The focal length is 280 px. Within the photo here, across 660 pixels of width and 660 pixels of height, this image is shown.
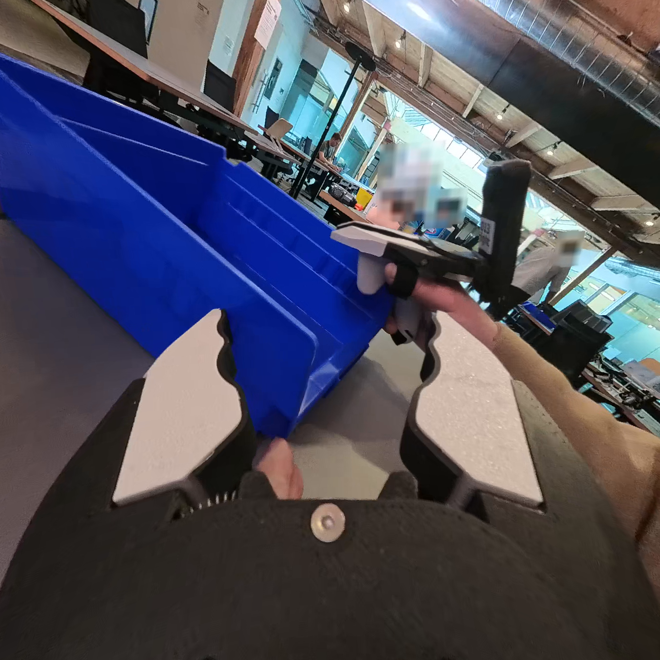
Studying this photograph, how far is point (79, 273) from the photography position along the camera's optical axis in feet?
0.615

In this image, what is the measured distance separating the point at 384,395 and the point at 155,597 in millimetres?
279

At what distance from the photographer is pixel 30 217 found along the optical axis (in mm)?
191

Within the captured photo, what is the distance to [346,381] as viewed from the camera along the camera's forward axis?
28.8 cm

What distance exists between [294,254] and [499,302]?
232 millimetres

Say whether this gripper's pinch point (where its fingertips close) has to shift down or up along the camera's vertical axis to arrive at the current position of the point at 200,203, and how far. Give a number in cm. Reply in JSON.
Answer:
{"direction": "up", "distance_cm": 15.1}

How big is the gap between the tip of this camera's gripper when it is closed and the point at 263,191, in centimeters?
25.4

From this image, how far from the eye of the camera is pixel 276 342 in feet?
0.429

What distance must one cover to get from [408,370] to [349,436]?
7.18 inches

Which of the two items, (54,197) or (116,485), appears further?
(54,197)

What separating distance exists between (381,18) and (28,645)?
7409 millimetres

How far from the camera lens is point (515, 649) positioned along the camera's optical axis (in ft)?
0.120

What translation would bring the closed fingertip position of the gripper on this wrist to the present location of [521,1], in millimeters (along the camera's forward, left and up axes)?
(2216, -1632, 2787)

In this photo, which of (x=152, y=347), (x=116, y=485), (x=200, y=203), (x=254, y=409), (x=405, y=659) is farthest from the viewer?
(x=200, y=203)

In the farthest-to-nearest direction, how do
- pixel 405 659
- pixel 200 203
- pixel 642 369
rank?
pixel 642 369 > pixel 200 203 > pixel 405 659

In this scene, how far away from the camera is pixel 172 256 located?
140 mm

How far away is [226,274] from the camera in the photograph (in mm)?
129

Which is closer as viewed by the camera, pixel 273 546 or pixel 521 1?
pixel 273 546

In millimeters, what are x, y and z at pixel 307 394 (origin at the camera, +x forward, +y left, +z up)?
(185, 15, -43)

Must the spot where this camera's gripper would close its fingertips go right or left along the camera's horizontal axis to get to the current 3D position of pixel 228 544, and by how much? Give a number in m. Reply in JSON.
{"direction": "left", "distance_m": 0.017}

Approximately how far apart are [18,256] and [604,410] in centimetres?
51.5

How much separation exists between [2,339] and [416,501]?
0.217 meters

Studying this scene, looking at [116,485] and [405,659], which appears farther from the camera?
[116,485]

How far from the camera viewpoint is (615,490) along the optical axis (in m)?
0.239

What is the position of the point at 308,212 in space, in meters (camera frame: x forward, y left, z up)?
(0.316, 0.024, 0.134)

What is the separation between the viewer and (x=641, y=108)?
242.5 centimetres

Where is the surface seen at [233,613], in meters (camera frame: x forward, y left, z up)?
(0.040, 0.014, -0.040)
